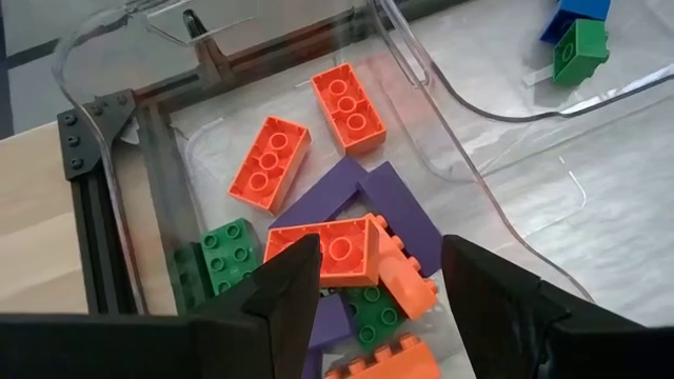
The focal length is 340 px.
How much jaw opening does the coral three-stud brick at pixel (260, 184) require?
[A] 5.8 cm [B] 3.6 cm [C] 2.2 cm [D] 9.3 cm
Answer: B
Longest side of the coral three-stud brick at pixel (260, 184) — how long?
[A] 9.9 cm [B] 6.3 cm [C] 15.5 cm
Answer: B
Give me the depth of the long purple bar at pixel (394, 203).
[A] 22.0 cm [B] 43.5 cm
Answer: A
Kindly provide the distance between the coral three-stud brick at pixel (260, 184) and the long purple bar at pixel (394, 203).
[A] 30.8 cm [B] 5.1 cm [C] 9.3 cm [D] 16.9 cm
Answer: C
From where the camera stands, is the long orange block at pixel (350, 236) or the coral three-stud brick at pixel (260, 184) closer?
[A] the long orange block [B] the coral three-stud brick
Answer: A
